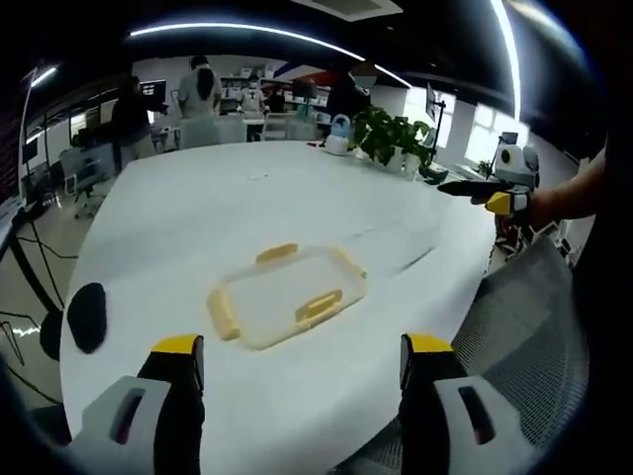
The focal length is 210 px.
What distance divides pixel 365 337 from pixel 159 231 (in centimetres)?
37.7

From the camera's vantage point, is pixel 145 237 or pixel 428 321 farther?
pixel 145 237

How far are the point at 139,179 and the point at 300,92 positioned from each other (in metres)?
5.022

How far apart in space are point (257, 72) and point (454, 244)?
6021mm

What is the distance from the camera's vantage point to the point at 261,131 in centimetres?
281.1

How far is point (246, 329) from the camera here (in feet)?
0.660

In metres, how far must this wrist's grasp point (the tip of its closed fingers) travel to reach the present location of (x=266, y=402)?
0.101

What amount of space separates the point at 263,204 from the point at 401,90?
271.93 inches

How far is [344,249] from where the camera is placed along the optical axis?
0.339 m

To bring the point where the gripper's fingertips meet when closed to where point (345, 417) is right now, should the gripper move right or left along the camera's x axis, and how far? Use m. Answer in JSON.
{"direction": "right", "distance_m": 0.033}

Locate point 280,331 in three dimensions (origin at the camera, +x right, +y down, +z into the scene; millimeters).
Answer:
(-33, 97, 206)

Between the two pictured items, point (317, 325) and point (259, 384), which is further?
point (317, 325)

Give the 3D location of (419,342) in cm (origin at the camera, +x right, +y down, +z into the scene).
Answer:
(5.8, 5.5, 9.0)

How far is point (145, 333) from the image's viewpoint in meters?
0.161

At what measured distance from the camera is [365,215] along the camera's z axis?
0.460 m

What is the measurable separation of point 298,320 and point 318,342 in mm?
34

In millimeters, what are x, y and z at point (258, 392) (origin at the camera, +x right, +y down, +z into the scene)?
(-47, 137, 147)

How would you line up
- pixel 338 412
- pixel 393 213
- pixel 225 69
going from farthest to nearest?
pixel 225 69 > pixel 393 213 > pixel 338 412

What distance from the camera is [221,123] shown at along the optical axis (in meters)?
1.326

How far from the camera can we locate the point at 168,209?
14.89 inches

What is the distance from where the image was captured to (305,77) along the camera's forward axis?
15.234 ft

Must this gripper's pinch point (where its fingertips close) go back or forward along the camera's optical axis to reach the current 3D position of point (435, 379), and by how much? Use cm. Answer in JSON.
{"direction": "back", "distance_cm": 6.6}

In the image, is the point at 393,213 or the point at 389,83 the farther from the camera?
the point at 389,83

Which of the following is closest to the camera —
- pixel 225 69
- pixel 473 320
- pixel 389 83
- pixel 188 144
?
pixel 473 320

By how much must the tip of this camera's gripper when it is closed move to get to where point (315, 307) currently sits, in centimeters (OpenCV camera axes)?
(0.6, 1.9, 8.1)

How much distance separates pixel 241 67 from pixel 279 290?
5.968 metres

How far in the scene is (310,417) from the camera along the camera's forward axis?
0.133m
